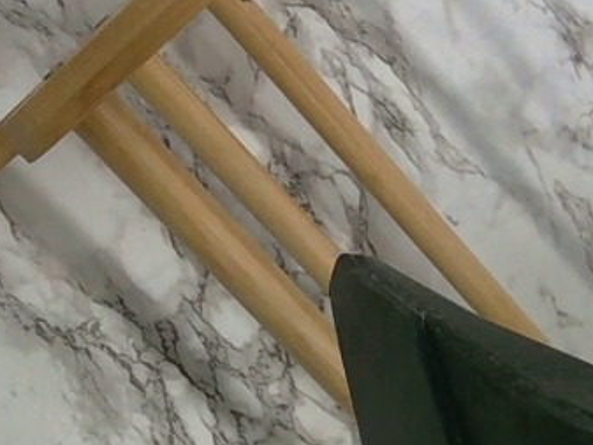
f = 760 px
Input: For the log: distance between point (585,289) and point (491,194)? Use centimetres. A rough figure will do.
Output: 8
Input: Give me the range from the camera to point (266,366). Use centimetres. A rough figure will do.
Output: 32
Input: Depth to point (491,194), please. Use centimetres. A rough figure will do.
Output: 41
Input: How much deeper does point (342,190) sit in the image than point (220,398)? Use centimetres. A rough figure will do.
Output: 5
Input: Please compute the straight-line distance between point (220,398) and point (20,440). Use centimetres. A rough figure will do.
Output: 8
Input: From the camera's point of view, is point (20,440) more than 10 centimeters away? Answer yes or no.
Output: Yes.
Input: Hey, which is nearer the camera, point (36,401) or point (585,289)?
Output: point (36,401)
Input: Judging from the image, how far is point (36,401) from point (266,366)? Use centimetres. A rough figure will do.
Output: 10
